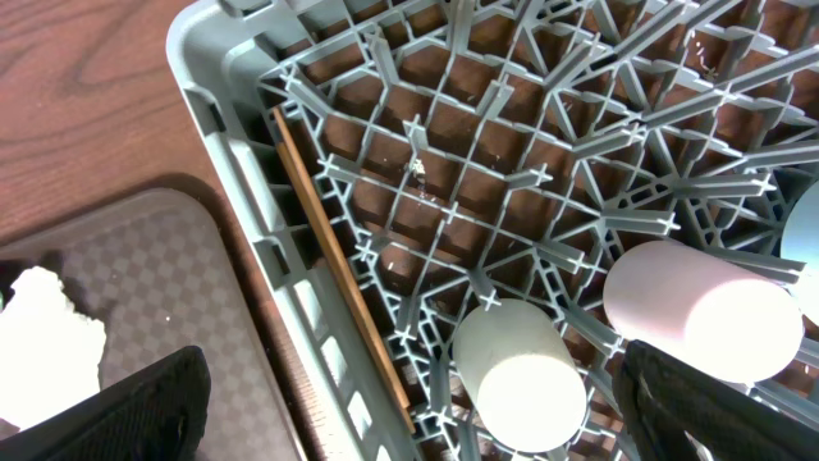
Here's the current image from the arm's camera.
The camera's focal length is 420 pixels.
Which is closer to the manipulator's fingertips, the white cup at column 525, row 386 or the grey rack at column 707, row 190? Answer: The white cup.
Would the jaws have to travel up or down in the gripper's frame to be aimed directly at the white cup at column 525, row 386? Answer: Down.
